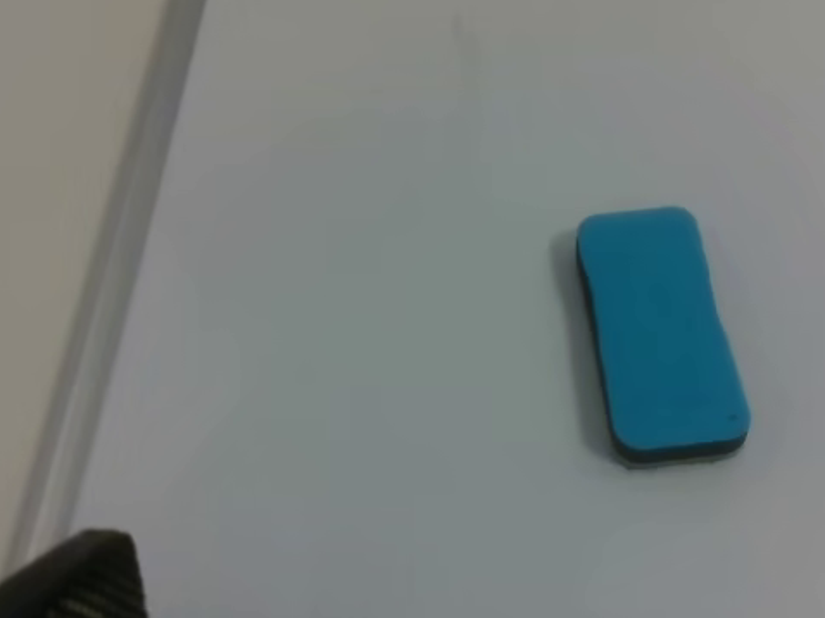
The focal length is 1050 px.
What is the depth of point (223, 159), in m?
0.446
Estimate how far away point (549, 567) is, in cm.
36.4
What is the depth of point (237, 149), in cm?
44.8
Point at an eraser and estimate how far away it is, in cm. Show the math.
Pixel: (660, 334)
Endpoints: (594, 347), (721, 323)
Size in the image = sqrt((721 - 594)^2 + (347 - 323)^2) = 129 px
Physical size ≈ 4.7 cm
Depth = focal length * physical size / size in the image = 1050 * 4.7 / 129 = 38.3 cm
